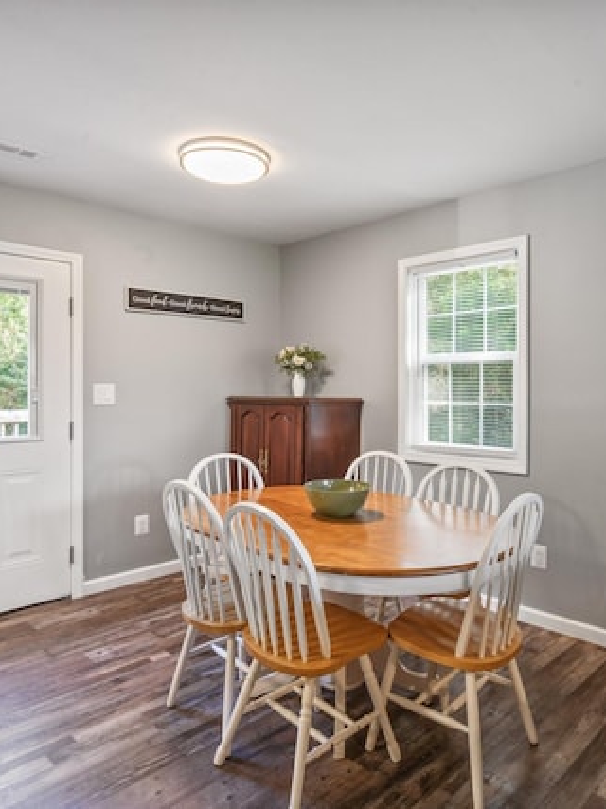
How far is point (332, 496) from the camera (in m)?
2.266
